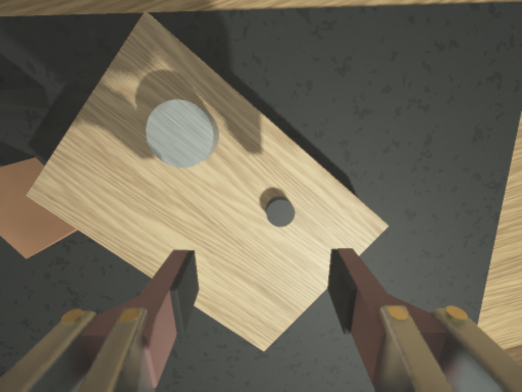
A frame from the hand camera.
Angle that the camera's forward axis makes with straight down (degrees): 14 deg
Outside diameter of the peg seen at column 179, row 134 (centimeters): 4 cm
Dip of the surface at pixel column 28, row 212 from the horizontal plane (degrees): 72 deg
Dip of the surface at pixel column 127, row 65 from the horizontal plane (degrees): 0 deg
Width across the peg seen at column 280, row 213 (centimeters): 2 cm
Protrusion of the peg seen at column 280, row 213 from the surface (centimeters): 1 cm
